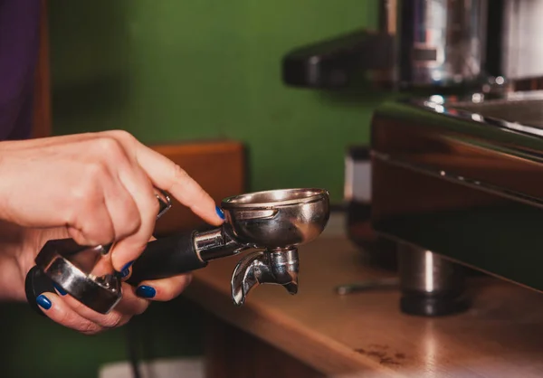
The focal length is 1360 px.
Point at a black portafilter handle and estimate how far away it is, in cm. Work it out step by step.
Location: (142, 268)
Edges: (26, 291), (196, 251)
Apparent size = √((196 - 26)² + (291 - 251)²) = 175 px
True size ≈ 12.0 cm
Distance from the camera = focal length × true size / apparent size = 1360 × 12.0 / 175 = 93.3 cm
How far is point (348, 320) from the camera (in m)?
1.107
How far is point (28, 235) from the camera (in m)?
1.069
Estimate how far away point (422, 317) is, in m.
1.100
